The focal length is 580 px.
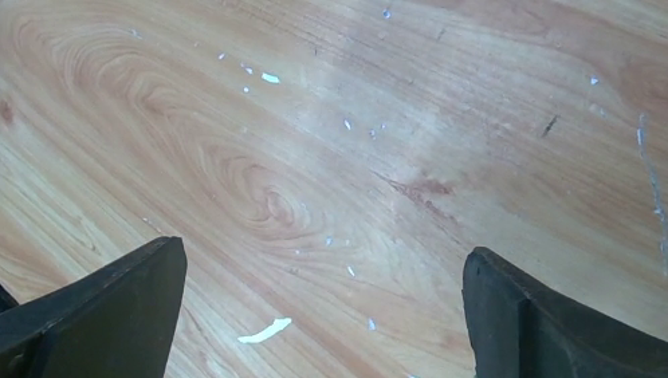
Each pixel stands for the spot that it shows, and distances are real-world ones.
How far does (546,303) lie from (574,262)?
0.079 m

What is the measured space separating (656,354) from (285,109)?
0.165 meters

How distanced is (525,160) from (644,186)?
33 millimetres

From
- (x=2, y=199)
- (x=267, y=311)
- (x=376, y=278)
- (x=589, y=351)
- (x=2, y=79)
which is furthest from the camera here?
(x=2, y=199)

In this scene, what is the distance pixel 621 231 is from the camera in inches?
6.35

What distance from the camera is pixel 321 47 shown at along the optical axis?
20.6 centimetres

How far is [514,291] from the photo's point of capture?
105 millimetres

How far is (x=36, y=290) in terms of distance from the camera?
346 mm

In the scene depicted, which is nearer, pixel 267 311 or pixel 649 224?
pixel 649 224

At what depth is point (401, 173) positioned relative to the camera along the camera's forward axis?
19.7cm

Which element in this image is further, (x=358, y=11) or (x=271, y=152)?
(x=271, y=152)

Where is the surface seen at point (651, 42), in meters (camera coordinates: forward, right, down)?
(0.149, 0.084, -0.039)

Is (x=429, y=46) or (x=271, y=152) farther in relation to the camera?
(x=271, y=152)

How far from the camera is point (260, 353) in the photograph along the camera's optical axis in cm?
25.0

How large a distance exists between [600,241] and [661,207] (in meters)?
0.019

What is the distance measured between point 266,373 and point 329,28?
0.484 feet

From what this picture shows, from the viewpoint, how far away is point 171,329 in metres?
0.140

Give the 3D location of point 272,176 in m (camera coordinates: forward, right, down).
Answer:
(0.229, -0.024, -0.005)

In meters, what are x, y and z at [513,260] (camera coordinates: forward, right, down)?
(0.180, 0.057, 0.023)

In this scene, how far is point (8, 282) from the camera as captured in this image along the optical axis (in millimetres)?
364

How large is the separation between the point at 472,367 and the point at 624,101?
0.099 meters

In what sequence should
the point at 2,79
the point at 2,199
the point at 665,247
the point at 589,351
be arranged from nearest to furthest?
the point at 589,351, the point at 665,247, the point at 2,79, the point at 2,199

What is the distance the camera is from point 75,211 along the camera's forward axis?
30.9cm
